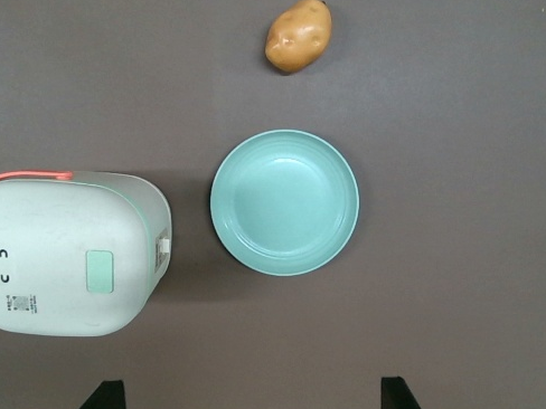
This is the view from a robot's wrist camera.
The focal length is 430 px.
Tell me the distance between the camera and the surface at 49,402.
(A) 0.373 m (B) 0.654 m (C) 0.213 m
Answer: (B)
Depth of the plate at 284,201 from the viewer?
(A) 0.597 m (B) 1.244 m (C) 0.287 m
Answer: (A)
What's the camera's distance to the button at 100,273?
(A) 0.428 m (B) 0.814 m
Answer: (A)
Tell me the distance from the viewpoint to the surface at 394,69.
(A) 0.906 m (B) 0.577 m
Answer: (B)
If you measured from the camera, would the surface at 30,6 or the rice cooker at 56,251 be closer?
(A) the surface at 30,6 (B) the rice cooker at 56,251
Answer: (B)
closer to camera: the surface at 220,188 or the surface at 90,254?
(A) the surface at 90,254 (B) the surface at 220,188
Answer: (A)
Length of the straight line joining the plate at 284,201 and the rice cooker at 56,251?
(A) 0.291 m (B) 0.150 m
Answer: (A)
